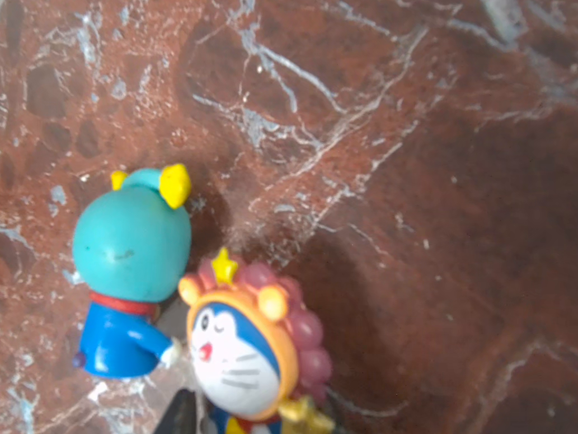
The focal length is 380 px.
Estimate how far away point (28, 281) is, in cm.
12.3
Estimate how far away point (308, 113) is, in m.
0.102
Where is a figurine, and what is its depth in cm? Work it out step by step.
Position in the image: (261, 359)
Edge pixels: (199, 386), (331, 364)
Size in the image = sqrt((331 - 199)**2 + (386 - 364)**2) = 134 px
Physical size ~ 2.8 cm
Distance from the camera = focal length * physical size / size in the image = 380 * 2.8 / 134 = 7.9 cm
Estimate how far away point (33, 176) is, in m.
0.124
